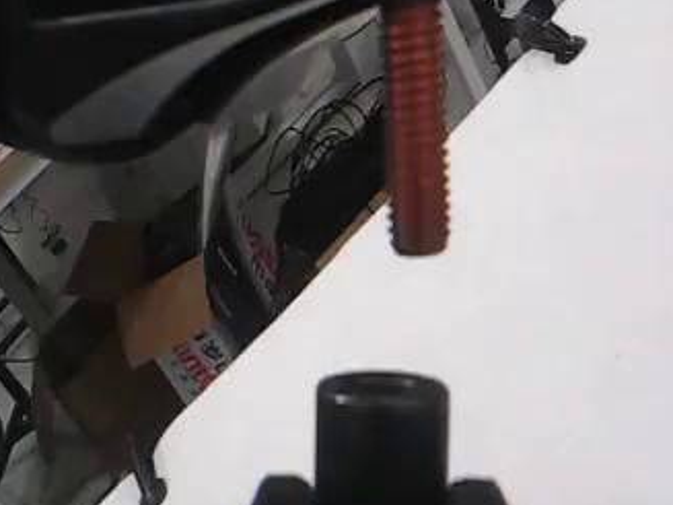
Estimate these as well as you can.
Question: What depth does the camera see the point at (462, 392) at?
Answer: About 51.2 cm

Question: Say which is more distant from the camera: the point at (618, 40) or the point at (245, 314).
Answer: The point at (245, 314)

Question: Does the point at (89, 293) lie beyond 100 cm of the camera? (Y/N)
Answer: Y

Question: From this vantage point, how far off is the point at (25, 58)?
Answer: About 14.2 cm

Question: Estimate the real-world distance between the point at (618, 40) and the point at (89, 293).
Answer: About 123.2 cm

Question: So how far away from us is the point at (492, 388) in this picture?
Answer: About 49.9 cm

